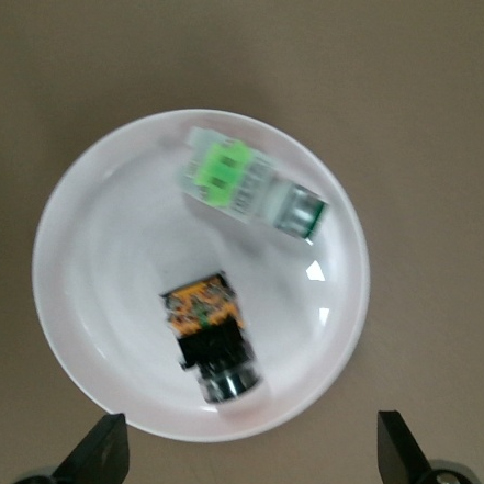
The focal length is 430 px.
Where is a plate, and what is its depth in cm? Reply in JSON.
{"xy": [90, 276], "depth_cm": 24.7}
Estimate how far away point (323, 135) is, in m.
0.24
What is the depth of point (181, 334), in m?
0.22
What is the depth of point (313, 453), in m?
0.26
